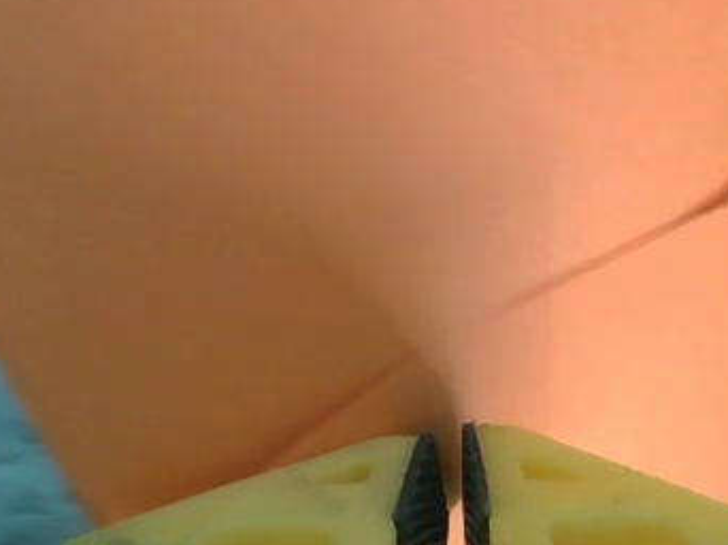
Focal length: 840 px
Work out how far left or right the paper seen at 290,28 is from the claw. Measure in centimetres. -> left 1.4
